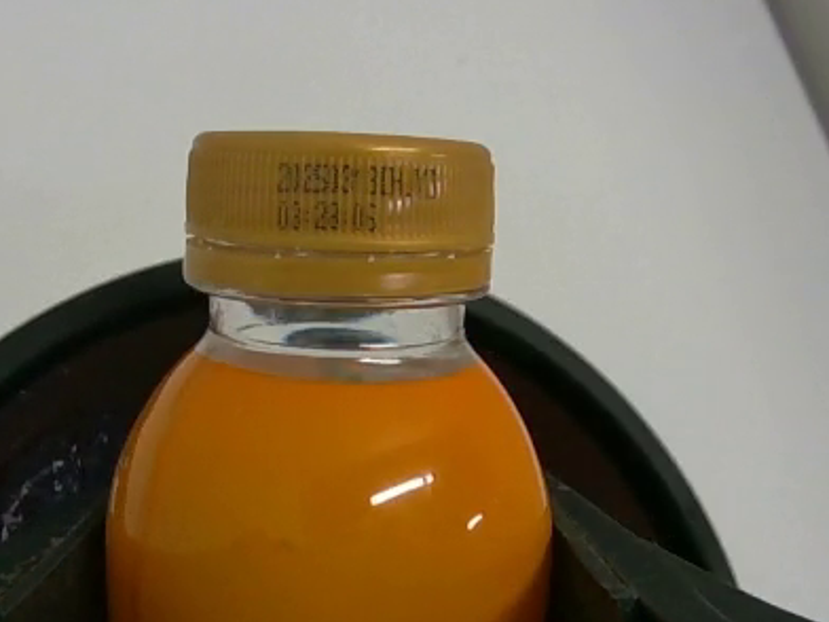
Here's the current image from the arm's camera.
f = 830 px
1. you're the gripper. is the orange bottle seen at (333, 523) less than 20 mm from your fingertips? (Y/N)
N.
